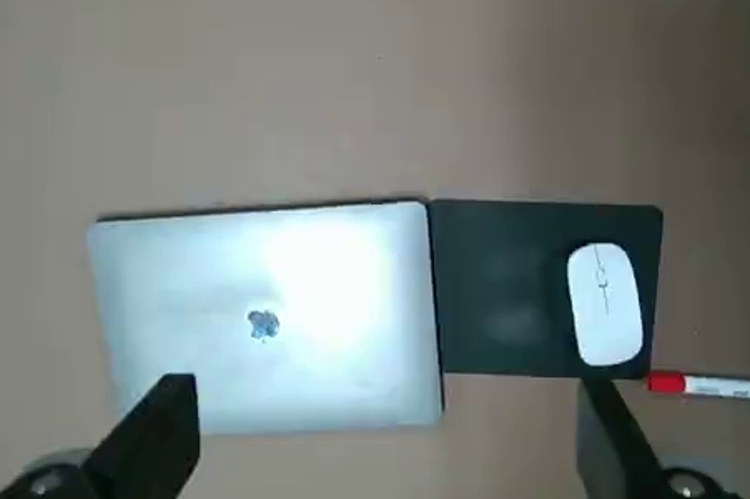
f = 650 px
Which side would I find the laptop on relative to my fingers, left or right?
left
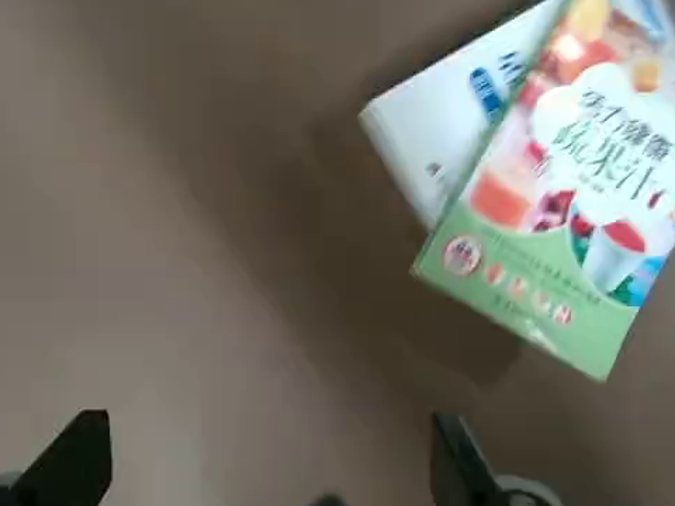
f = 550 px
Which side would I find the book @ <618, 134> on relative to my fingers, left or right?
right
